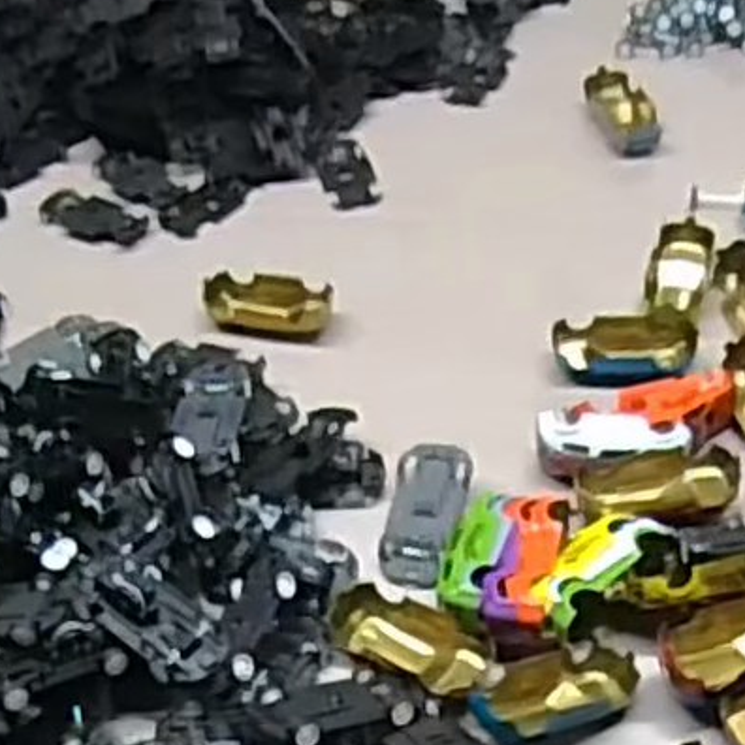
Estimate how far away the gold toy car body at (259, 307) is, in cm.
64.2
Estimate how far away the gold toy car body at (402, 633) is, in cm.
49.8
